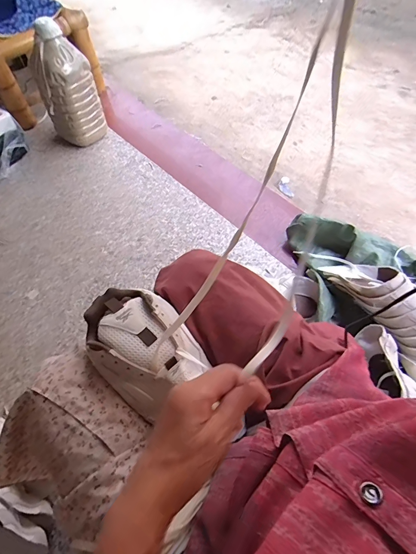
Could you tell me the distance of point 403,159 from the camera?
1.486 meters

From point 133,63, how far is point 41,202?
1.134 m

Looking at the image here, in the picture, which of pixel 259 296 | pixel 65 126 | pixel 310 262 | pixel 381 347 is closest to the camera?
pixel 259 296

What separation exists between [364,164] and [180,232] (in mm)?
881

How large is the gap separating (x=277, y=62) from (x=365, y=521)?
93.84 inches

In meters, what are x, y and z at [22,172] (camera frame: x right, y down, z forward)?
(-0.734, -0.414, 1.278)

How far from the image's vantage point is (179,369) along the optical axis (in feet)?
1.242

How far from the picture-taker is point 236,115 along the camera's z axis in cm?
157.1

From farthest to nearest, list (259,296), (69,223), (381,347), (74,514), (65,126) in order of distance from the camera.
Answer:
(65,126) → (69,223) → (381,347) → (259,296) → (74,514)

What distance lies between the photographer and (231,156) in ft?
4.406

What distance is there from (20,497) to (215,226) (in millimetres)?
852

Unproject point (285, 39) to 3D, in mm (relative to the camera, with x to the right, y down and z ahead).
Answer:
(534, -1634, 2224)

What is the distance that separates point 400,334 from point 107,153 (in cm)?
121.6

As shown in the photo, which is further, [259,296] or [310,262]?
[310,262]

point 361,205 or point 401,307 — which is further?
point 361,205

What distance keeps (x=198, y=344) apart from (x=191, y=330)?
21mm

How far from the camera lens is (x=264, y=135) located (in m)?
1.475

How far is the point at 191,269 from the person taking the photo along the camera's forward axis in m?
0.459

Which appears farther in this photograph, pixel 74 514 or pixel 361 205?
pixel 361 205

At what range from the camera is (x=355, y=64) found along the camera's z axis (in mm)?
2017

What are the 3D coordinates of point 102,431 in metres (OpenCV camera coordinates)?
(-0.118, 0.173, 0.363)

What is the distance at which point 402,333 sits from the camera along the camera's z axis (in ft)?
2.511

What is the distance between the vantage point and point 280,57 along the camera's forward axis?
2050 mm
